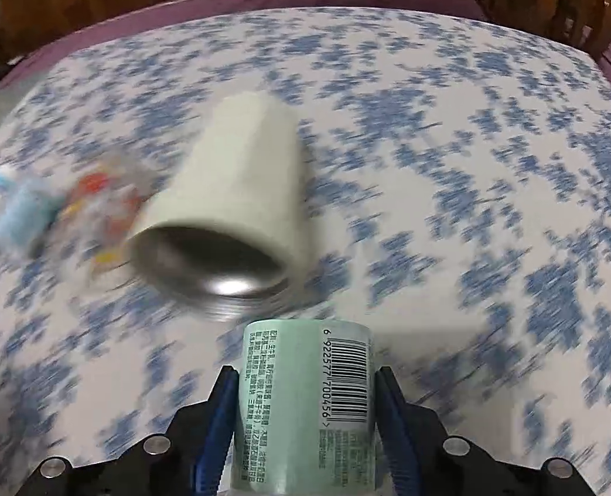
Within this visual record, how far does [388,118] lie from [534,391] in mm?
243

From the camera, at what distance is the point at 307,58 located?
0.37 meters

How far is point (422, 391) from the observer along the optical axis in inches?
7.00

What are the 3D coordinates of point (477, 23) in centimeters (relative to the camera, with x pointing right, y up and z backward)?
(24.8, 34.0, -41.3)

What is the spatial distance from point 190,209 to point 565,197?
27.3cm

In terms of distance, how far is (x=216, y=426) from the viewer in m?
0.08

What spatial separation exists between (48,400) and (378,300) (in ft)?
0.80

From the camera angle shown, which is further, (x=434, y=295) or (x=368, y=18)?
(x=368, y=18)

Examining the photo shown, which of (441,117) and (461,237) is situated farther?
(441,117)

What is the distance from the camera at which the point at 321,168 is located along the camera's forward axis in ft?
0.89

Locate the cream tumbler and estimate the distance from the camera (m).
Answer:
[239, 186], 0.160 m

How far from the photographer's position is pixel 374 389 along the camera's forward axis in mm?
100

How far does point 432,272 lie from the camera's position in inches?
8.47

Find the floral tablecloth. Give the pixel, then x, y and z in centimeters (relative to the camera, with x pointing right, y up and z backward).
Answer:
(514, 244), at (14.3, 0.6, -21.8)

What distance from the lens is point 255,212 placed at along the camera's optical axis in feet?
0.51

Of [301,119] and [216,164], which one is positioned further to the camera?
[301,119]

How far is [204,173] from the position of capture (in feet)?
0.54

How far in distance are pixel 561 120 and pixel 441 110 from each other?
0.14 meters

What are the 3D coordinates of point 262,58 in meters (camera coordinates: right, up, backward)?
(-0.050, 0.226, -0.384)
